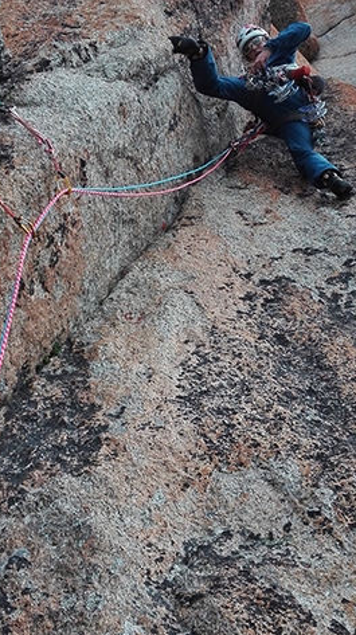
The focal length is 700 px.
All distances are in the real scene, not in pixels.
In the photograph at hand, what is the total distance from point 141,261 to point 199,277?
645mm

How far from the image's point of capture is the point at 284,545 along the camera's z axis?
4.30 metres

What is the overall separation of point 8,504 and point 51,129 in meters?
3.46

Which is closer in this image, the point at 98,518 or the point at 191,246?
the point at 98,518

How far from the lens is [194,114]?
327 inches

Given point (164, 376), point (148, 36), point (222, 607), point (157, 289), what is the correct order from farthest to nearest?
point (148, 36) > point (157, 289) > point (164, 376) > point (222, 607)

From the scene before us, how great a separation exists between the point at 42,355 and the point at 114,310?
85 centimetres

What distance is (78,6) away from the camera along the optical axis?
8.17 metres

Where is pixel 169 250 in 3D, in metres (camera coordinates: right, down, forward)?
(-0.08, -0.67, 6.94)

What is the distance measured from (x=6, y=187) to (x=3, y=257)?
2.13 ft

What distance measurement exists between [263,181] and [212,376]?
142 inches

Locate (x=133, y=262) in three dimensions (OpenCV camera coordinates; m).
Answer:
(-0.44, -0.54, 6.82)

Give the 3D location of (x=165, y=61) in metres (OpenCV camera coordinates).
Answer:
(-0.14, -2.88, 7.80)

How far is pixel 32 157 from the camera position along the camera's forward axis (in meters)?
5.94

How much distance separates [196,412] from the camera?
5.11m

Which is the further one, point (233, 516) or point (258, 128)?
point (258, 128)

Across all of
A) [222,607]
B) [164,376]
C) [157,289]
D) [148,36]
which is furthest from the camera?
[148,36]

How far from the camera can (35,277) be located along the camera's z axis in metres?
5.67

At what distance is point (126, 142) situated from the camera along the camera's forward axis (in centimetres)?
696

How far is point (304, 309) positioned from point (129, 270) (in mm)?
1699

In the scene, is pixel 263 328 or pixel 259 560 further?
pixel 263 328

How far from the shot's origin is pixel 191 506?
4.51 meters

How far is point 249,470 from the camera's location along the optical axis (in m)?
4.71
